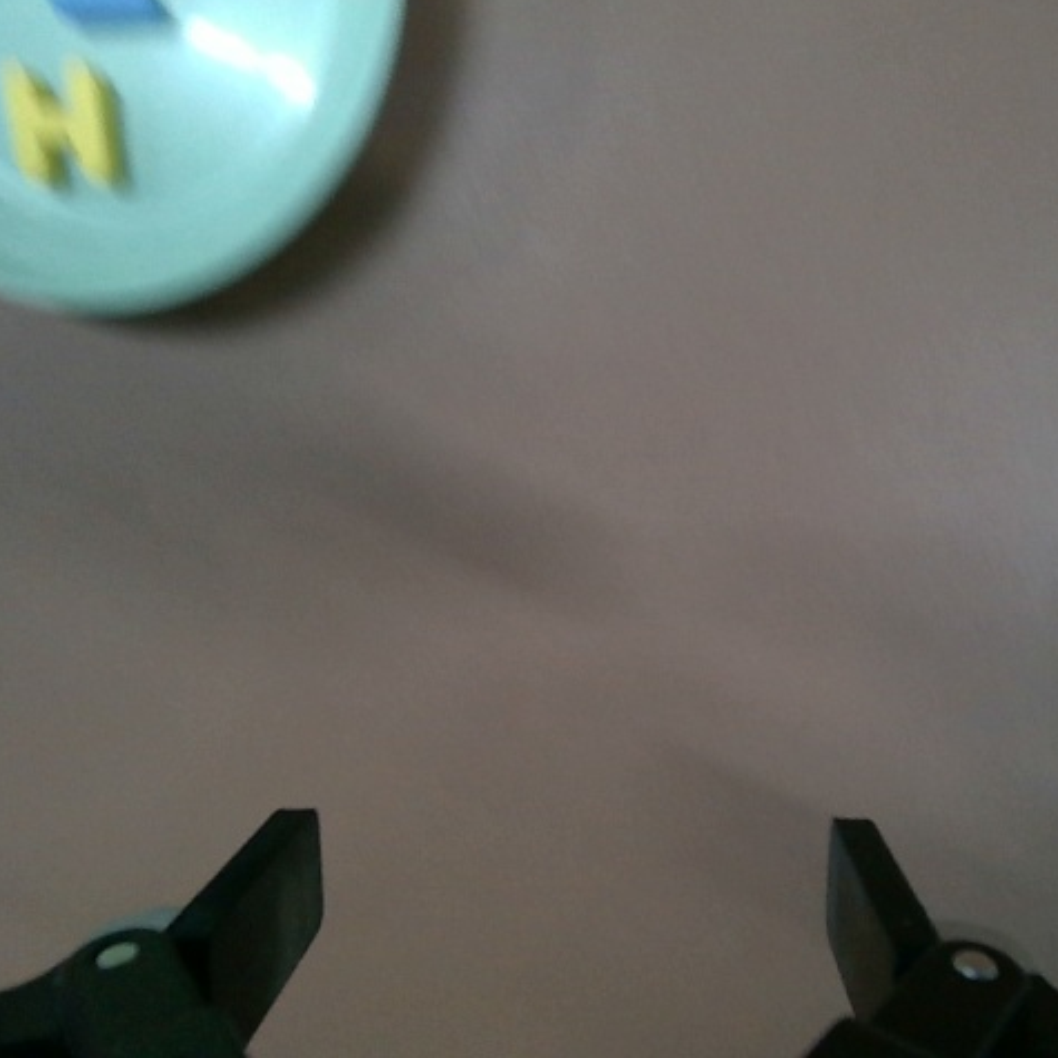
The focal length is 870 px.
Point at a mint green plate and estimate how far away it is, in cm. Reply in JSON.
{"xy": [246, 99], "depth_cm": 25.8}
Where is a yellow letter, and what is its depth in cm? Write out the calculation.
Pixel: (47, 128)
Opposite edges: (8, 128), (117, 119)
Apparent size = sqrt((117 - 8)^2 + (128 - 119)^2) = 109 px
Real size: about 3.4 cm
Depth = focal length * real size / apparent size = 870 * 3.4 / 109 = 27.1 cm
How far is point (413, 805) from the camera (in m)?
0.31
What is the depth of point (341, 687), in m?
0.30
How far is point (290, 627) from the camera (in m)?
0.30
